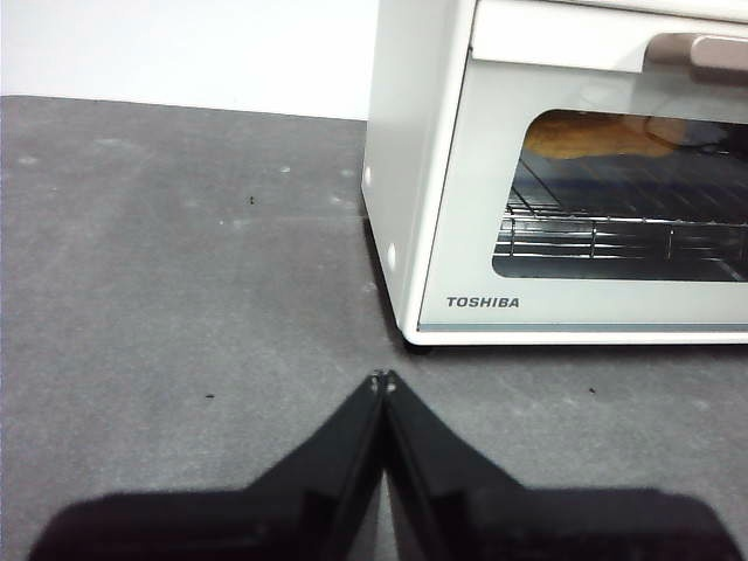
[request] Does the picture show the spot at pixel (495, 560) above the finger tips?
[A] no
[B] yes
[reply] A
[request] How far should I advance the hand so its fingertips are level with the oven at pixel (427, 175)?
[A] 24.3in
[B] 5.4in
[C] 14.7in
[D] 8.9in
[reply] B
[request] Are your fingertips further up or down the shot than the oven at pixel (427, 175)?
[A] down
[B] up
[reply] A
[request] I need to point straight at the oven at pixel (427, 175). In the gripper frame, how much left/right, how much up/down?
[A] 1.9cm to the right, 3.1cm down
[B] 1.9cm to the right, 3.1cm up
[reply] B
